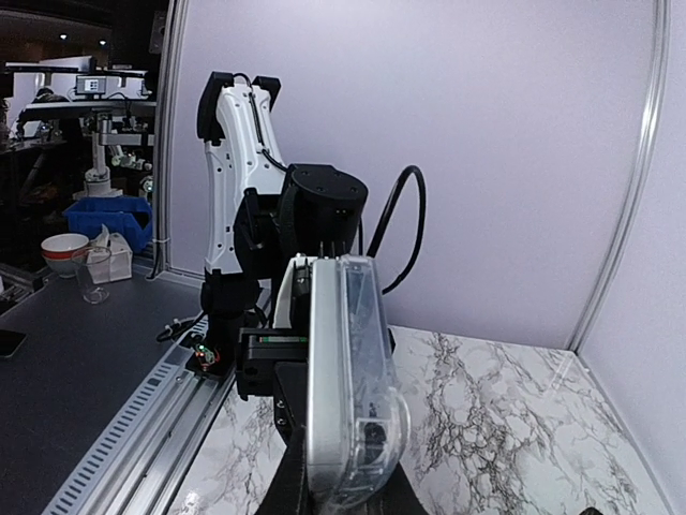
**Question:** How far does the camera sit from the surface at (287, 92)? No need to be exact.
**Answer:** 26 in.

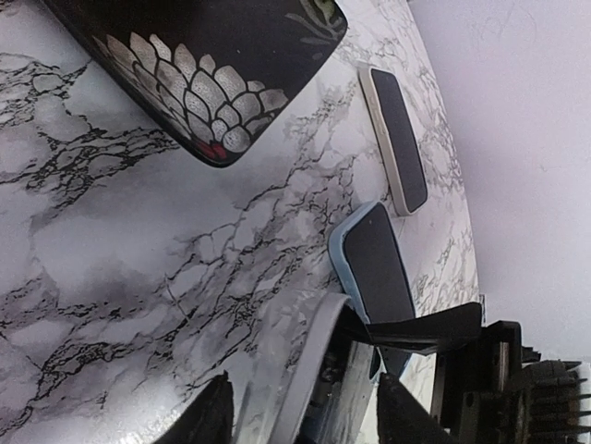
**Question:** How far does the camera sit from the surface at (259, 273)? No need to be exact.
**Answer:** 6 in.

